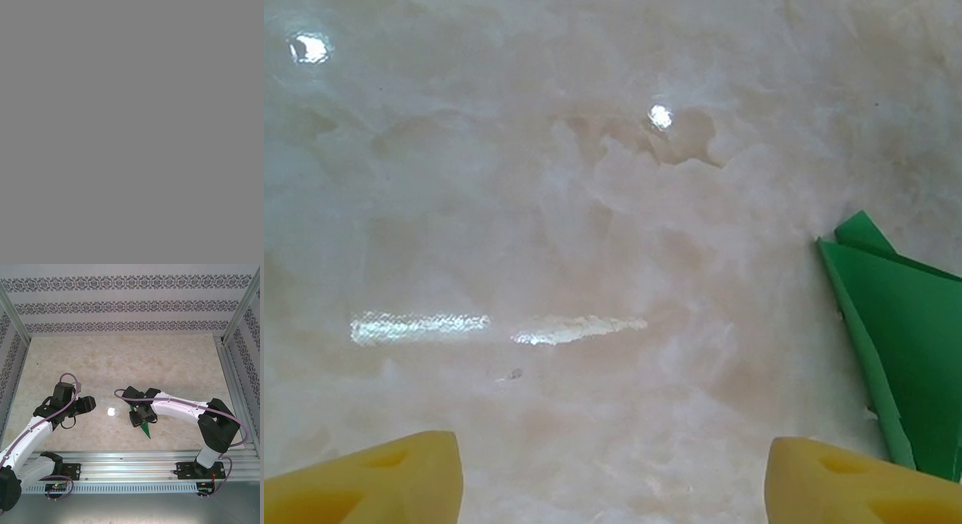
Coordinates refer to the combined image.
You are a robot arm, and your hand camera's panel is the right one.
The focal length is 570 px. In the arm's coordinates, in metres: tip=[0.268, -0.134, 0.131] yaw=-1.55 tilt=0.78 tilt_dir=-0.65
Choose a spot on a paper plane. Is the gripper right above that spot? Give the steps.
Paper plane: pixel (906, 339)
Going straight down, the gripper lands at: (432, 390)
Gap right in the image ≈ 0.209 m
Gap up in the image ≈ 0.018 m
Image right, in the arm's axes = (cos(yaw), sin(yaw)) = (cos(-1.55), sin(-1.55)) = (0.021, -1.000)
Image up, in the arm's axes = (-sin(yaw), cos(yaw)) = (1.000, 0.021)
Move = gap right × image right + gap up × image up = 0.209 × (0.021, -1.000) + 0.018 × (1.000, 0.021) = (0.022, -0.209) m
New position = tip + move = (0.268, -0.134) + (0.022, -0.209) = (0.290, -0.343) m
Length of the move = √(0.022² + (-0.209)²) = 0.210 m
Lined up (within 0.02 m)? 0.210 ≥ 0.02, so no
